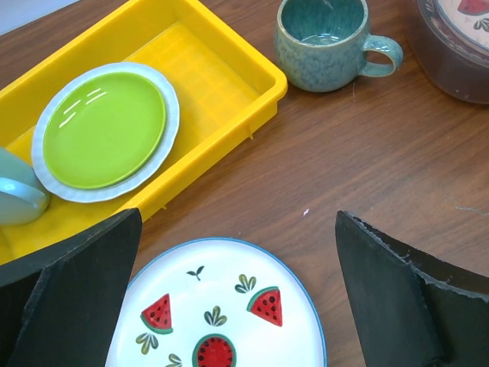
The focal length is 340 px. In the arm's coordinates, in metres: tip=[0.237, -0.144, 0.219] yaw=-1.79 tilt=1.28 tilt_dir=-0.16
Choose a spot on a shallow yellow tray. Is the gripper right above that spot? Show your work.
Shallow yellow tray: pixel (229, 89)
Spot straight below the gripper: (278, 270)
Offset right in the picture: about -0.057 m
Offset up in the picture: about 0.222 m
Picture right, in the arm's axes = (cos(yaw), sin(yaw)) = (cos(-1.79), sin(-1.79)) = (-0.217, -0.976)
Picture up, in the arm's axes = (-sin(yaw), cos(yaw)) = (0.976, -0.217)
Move = offset right * picture right + offset up * picture up = -0.057 * (-0.217, -0.976) + 0.222 * (0.976, -0.217) = (0.229, 0.007) m
Target = tip + move = (0.237, -0.144) + (0.229, 0.007) = (0.466, -0.137) m
Distance to move = sqrt(0.229^2 + 0.007^2) = 0.229 m
Lined up (within 0.02 m)? 0.229 >= 0.02, so no
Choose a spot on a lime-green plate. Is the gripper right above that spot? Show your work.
Lime-green plate: pixel (105, 129)
Spot straight below the gripper: (278, 270)
Offset right in the picture: about -0.194 m
Offset up in the picture: about 0.158 m
Picture right, in the arm's axes = (cos(yaw), sin(yaw)) = (cos(-1.79), sin(-1.79)) = (-0.217, -0.976)
Picture up, in the arm's axes = (-sin(yaw), cos(yaw)) = (0.976, -0.217)
Move = offset right * picture right + offset up * picture up = -0.194 * (-0.217, -0.976) + 0.158 * (0.976, -0.217) = (0.196, 0.155) m
Target = tip + move = (0.237, -0.144) + (0.196, 0.155) = (0.433, 0.011) m
Distance to move = sqrt(0.196^2 + 0.155^2) = 0.250 m
Lined up (within 0.02 m)? 0.250 >= 0.02, so no
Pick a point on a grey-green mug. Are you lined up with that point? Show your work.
Grey-green mug: pixel (323, 37)
Spot straight below the gripper: (278, 270)
Offset right in the picture: about 0.065 m
Offset up in the picture: about 0.280 m
Picture right, in the arm's axes = (cos(yaw), sin(yaw)) = (cos(-1.79), sin(-1.79)) = (-0.217, -0.976)
Picture up, in the arm's axes = (-sin(yaw), cos(yaw)) = (0.976, -0.217)
Move = offset right * picture right + offset up * picture up = 0.065 * (-0.217, -0.976) + 0.280 * (0.976, -0.217) = (0.259, -0.124) m
Target = tip + move = (0.237, -0.144) + (0.259, -0.124) = (0.496, -0.268) m
Distance to move = sqrt(0.259^2 + (-0.124)^2) = 0.287 m
Lined up (within 0.02 m)? 0.287 >= 0.02, so no
